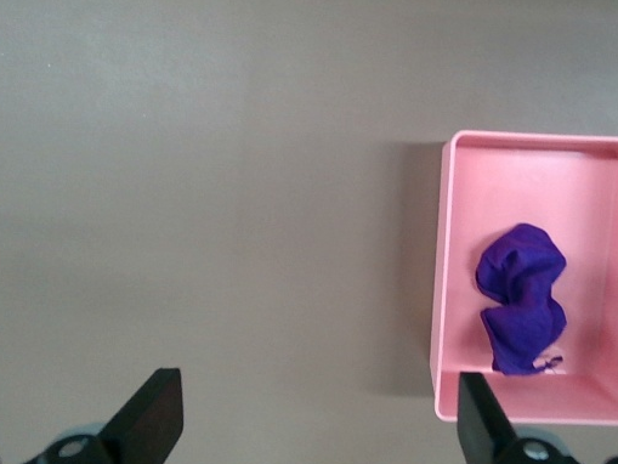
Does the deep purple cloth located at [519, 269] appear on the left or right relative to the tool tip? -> Right
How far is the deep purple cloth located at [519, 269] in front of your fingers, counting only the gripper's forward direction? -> 0.390 metres
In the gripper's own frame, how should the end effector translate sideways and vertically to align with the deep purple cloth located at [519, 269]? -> Right: 0.208 metres, down: 0.055 metres
